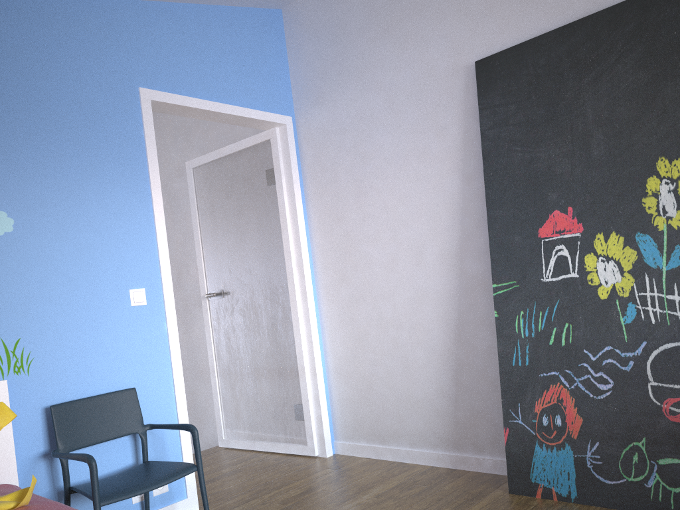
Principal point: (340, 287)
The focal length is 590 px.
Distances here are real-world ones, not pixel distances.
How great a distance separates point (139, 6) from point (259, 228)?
4.71 feet

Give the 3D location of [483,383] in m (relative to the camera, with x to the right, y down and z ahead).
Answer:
(0.72, 0.48, 2.95)

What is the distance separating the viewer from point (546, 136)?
101 inches

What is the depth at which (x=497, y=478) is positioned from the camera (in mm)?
2861

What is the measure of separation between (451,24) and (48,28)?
1.89 meters

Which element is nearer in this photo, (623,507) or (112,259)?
(623,507)

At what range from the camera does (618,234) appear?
2.35 m

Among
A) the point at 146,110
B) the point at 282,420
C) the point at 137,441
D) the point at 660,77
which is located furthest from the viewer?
the point at 282,420

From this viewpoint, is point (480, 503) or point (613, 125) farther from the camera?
point (480, 503)

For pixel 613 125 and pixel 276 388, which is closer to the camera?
pixel 613 125

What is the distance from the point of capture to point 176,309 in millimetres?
4796

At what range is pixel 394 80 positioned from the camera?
318cm

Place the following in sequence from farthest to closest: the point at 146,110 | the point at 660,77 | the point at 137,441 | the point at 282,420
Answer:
the point at 282,420 > the point at 146,110 > the point at 137,441 > the point at 660,77

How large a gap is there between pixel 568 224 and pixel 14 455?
242 centimetres

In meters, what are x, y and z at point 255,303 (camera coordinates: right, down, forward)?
(-0.56, 0.10, 3.90)

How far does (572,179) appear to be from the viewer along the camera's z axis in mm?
2483

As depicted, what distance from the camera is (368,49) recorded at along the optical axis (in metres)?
3.29

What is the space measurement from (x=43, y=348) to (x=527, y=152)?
7.43 feet

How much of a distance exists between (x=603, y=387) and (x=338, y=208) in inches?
70.9

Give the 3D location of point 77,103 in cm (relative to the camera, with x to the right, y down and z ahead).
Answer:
(-120, -84, 269)

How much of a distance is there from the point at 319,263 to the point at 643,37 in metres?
2.07

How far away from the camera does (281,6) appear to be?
3.67 meters

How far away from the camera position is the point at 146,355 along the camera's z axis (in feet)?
9.24
